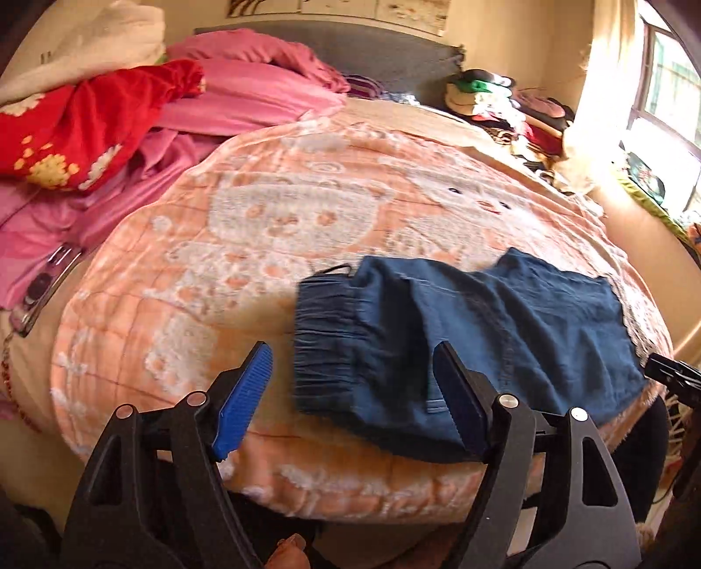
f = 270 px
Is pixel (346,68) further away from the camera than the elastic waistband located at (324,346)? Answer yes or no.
yes

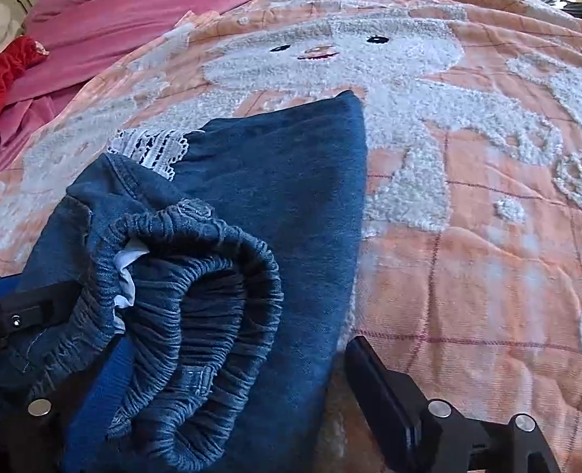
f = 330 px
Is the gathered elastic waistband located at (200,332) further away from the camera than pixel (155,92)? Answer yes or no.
no

